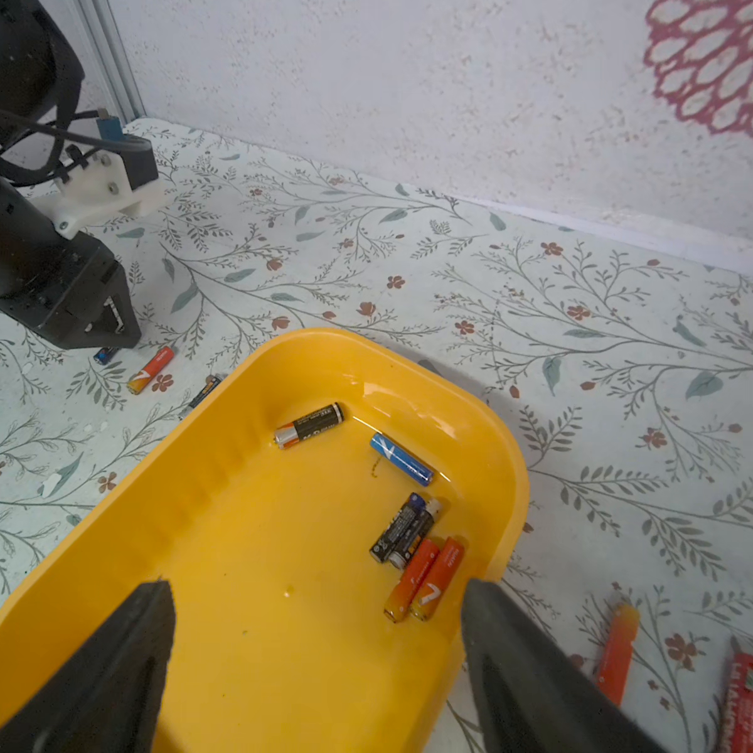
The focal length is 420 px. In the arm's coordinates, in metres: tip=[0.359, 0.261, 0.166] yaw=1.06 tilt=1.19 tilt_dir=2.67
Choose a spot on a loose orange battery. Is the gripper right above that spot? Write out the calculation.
Loose orange battery: at (617, 643)
Where the gripper would land: (350, 695)
Offset right in the image ≈ 0.131 m
Offset up in the image ≈ 0.018 m
Image right, in the arm's axes = (cos(yaw), sin(yaw)) = (cos(1.06), sin(1.06)) = (0.489, 0.872)
Image up, in the arm's axes = (-sin(yaw), cos(yaw)) = (-0.872, 0.489)
Move = offset right * image right + offset up * image up = 0.131 * (0.489, 0.872) + 0.018 * (-0.872, 0.489) = (0.048, 0.123) m
New position = tip + move = (0.359, 0.261) + (0.048, 0.123) = (0.407, 0.384) m
Distance to move = sqrt(0.048^2 + 0.123^2) = 0.132 m
Lined up (within 0.02 m)? 0.132 >= 0.02, so no
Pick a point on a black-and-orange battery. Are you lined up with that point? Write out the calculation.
Black-and-orange battery: at (309, 423)
Where the gripper would land: (350, 695)
Offset right in the image ≈ -0.021 m
Offset up in the image ≈ 0.140 m
Image right, in the arm's axes = (cos(yaw), sin(yaw)) = (cos(1.06), sin(1.06)) = (0.489, 0.872)
Image up, in the arm's axes = (-sin(yaw), cos(yaw)) = (-0.872, 0.489)
Move = offset right * image right + offset up * image up = -0.021 * (0.489, 0.872) + 0.140 * (-0.872, 0.489) = (-0.132, 0.050) m
New position = tip + move = (0.359, 0.261) + (-0.132, 0.050) = (0.227, 0.311) m
Distance to move = sqrt((-0.132)^2 + 0.050^2) = 0.141 m
Lined up (within 0.02 m)? 0.141 >= 0.02, so no
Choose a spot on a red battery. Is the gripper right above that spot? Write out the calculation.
Red battery: at (749, 698)
Where the gripper would land: (350, 695)
Offset right in the image ≈ 0.176 m
Offset up in the image ≈ -0.003 m
Image right, in the arm's axes = (cos(yaw), sin(yaw)) = (cos(1.06), sin(1.06)) = (0.489, 0.872)
Image up, in the arm's axes = (-sin(yaw), cos(yaw)) = (-0.872, 0.489)
Move = offset right * image right + offset up * image up = 0.176 * (0.489, 0.872) + (-0.003) * (-0.872, 0.489) = (0.089, 0.152) m
New position = tip + move = (0.359, 0.261) + (0.089, 0.152) = (0.448, 0.413) m
Distance to move = sqrt(0.089^2 + 0.152^2) = 0.176 m
Lined up (within 0.02 m)? 0.176 >= 0.02, so no
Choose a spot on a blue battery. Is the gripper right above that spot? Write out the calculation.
Blue battery: at (401, 459)
Where the gripper would land: (350, 695)
Offset right in the image ≈ 0.039 m
Offset up in the image ≈ 0.112 m
Image right, in the arm's axes = (cos(yaw), sin(yaw)) = (cos(1.06), sin(1.06)) = (0.489, 0.872)
Image up, in the arm's axes = (-sin(yaw), cos(yaw)) = (-0.872, 0.489)
Move = offset right * image right + offset up * image up = 0.039 * (0.489, 0.872) + 0.112 * (-0.872, 0.489) = (-0.079, 0.089) m
New position = tip + move = (0.359, 0.261) + (-0.079, 0.089) = (0.280, 0.350) m
Distance to move = sqrt((-0.079)^2 + 0.089^2) = 0.119 m
Lined up (within 0.02 m)? 0.119 >= 0.02, so no
